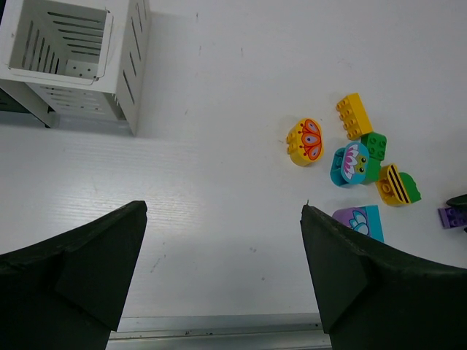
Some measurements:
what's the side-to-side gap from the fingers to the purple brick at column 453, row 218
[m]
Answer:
0.338 m right
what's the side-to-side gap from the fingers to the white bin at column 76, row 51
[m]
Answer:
0.187 m left
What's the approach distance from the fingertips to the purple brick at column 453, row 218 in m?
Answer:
0.146 m
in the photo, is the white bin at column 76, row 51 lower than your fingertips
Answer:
no
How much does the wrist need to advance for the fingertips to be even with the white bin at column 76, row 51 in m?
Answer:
0.255 m
